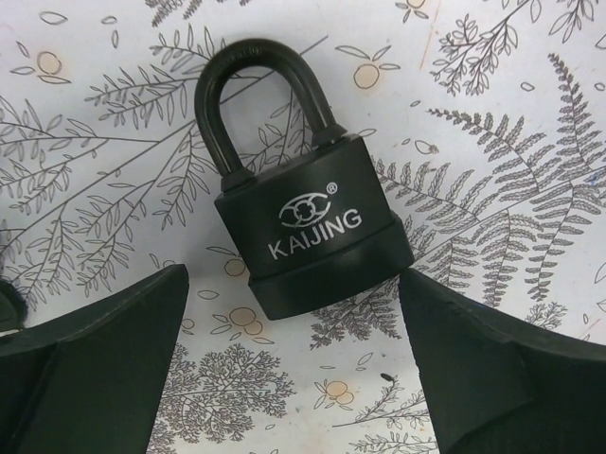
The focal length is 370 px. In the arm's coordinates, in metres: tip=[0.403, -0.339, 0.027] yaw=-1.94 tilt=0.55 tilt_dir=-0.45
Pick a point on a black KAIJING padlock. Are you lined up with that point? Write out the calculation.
Black KAIJING padlock: at (318, 236)
Where the gripper would land: (292, 275)
Gap right in the image ≈ 0.009 m
Gap up in the image ≈ 0.025 m
Image right, in the arm's axes = (cos(yaw), sin(yaw)) = (cos(-1.94), sin(-1.94)) = (-0.361, -0.933)
Image up, in the arm's axes = (-sin(yaw), cos(yaw)) = (0.933, -0.361)
Move = gap right * image right + gap up * image up = 0.009 * (-0.361, -0.933) + 0.025 * (0.933, -0.361) = (0.020, -0.017) m
Goal = tip + move = (0.403, -0.339) + (0.020, -0.017) = (0.423, -0.356) m
Distance to move = sqrt(0.020^2 + (-0.017)^2) = 0.026 m
Lined up (within 0.02 m)? 0.026 >= 0.02, so no
